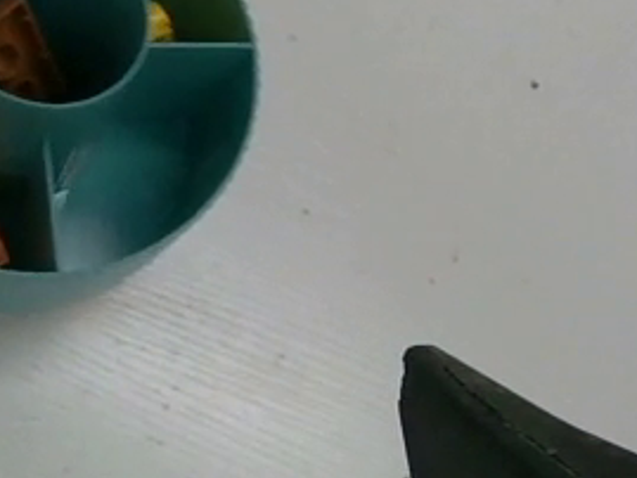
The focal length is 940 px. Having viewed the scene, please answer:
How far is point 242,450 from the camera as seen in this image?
0.37 m

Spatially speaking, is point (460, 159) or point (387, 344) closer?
point (387, 344)

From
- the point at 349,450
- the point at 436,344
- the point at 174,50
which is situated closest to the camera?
the point at 174,50

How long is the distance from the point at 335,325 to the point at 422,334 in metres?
0.04

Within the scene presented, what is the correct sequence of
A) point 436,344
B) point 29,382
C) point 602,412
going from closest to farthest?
point 29,382
point 436,344
point 602,412

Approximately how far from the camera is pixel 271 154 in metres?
0.41

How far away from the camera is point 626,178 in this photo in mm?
494

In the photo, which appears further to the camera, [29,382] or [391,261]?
[391,261]

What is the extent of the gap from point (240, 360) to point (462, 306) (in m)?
0.11

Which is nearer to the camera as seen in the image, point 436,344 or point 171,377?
point 171,377

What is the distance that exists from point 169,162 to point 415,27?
15.8 centimetres

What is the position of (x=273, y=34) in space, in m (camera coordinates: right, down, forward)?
(-0.021, -0.093, 0.430)

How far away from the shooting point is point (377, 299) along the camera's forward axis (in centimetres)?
41.7

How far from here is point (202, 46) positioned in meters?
0.30

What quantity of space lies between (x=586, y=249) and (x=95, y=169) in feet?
0.80

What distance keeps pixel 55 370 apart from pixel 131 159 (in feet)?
0.29

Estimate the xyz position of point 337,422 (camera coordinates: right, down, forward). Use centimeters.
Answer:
(0.7, 7.6, 39.4)

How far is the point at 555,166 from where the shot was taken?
47.7 centimetres

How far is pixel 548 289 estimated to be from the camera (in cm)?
45.6

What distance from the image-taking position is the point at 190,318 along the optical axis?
37.9 cm

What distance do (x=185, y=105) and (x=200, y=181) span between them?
29 millimetres

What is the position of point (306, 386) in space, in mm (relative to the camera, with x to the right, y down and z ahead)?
(-6, 61, 393)

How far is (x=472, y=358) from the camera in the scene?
0.43 m
